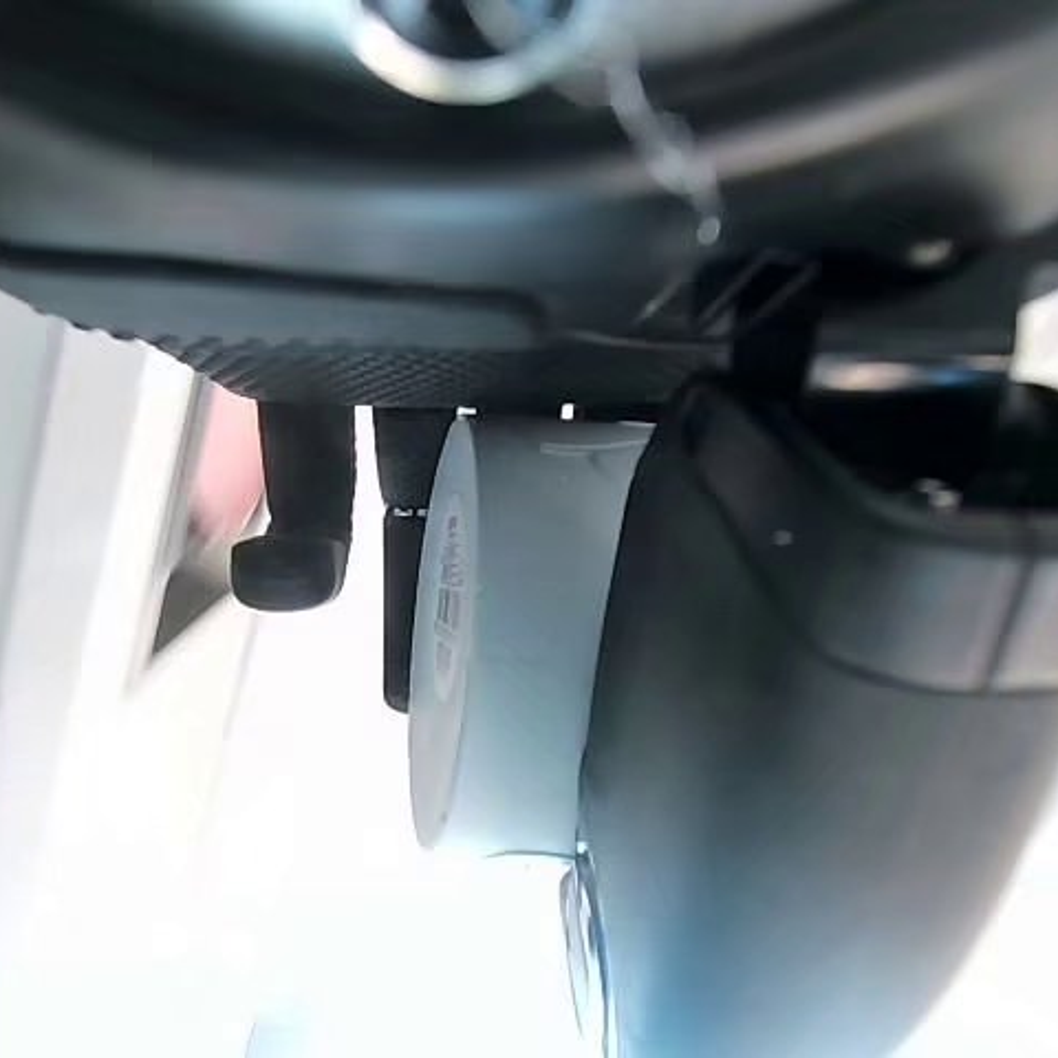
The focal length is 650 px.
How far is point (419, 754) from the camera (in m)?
0.11
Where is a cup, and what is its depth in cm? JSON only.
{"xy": [503, 640], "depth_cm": 7.6}
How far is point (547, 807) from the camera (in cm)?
7.8
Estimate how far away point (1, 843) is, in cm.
36.7
